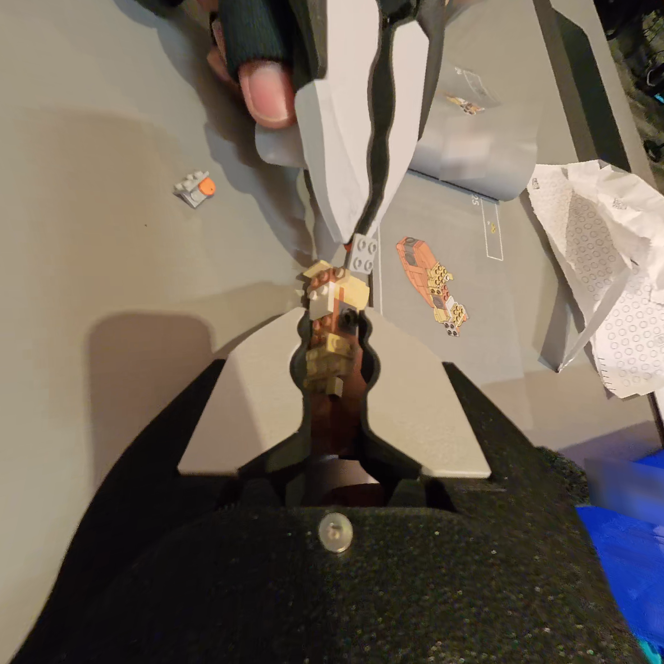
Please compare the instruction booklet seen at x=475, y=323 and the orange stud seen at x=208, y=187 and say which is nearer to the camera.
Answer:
Looks like the orange stud.
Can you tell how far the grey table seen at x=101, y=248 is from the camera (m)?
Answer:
Approximately 0.131 m.
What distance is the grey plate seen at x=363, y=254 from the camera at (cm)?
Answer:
I'd estimate 13.1 cm.
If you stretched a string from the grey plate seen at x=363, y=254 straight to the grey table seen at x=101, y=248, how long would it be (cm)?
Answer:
About 11.8 cm.
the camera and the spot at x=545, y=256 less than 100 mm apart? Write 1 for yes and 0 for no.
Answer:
0
